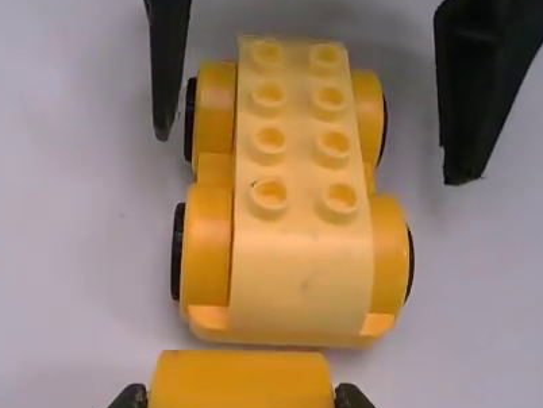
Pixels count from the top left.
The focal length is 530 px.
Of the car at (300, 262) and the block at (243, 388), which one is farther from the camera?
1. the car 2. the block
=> 1
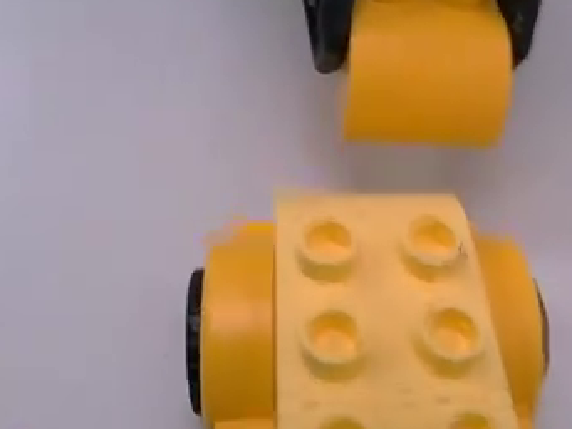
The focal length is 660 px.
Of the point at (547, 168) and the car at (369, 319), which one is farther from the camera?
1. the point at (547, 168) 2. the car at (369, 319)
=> 1
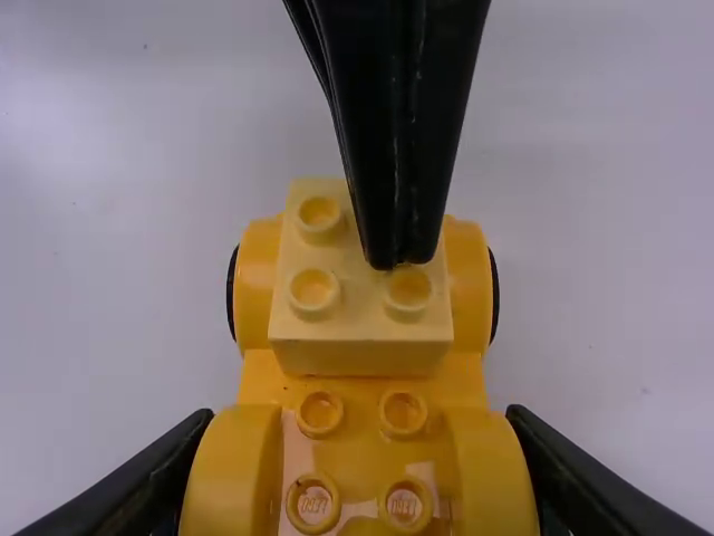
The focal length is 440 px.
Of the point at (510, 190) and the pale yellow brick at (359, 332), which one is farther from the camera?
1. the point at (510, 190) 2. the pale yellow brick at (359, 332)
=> 1
